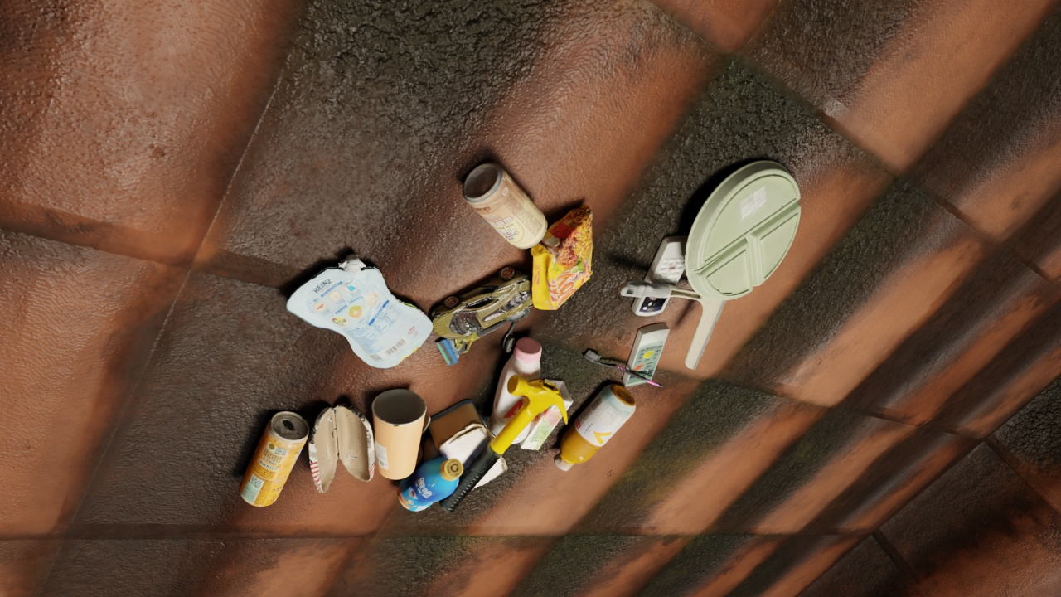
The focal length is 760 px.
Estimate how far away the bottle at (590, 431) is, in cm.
136.7
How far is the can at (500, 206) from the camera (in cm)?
93.9
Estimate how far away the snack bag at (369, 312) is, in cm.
97.9
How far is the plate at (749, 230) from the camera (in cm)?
115.5
